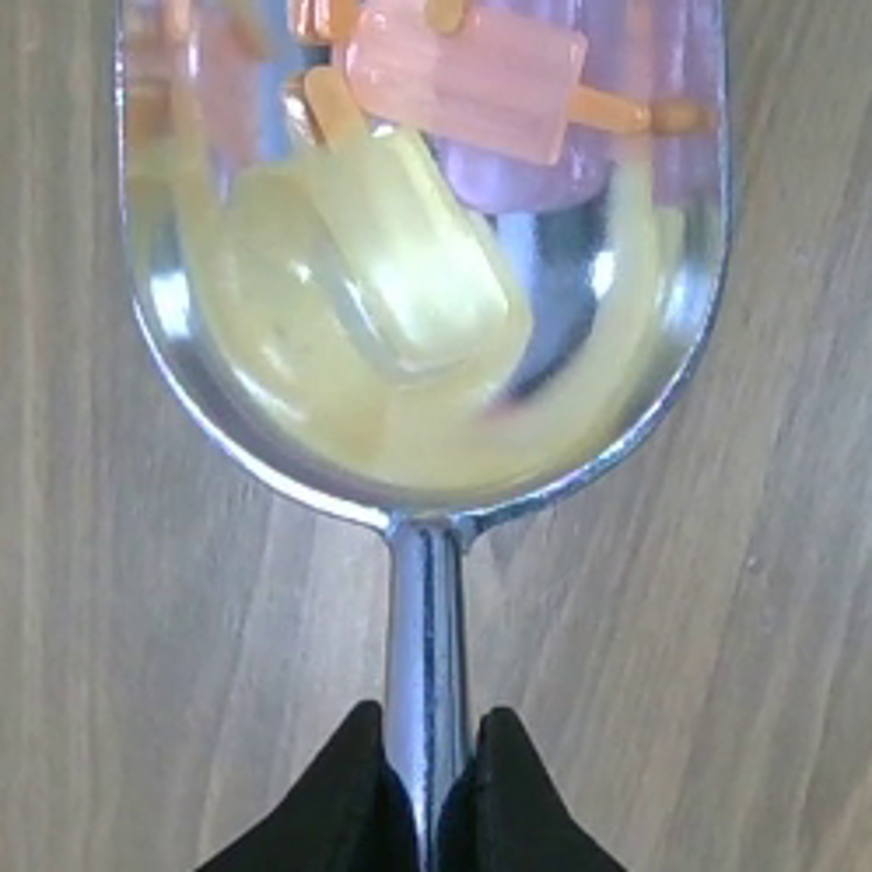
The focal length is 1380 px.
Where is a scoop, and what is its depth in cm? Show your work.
Location: (267, 292)
Opposite edges: (152, 348), (698, 348)
Apparent size = 698 − 152 = 546 px
Actual size ≈ 5.2 cm
Depth = focal length × actual size / apparent size = 1380 × 5.2 / 546 = 13.1 cm
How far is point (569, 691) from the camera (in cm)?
27.5
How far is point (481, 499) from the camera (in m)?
0.13
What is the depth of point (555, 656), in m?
0.27
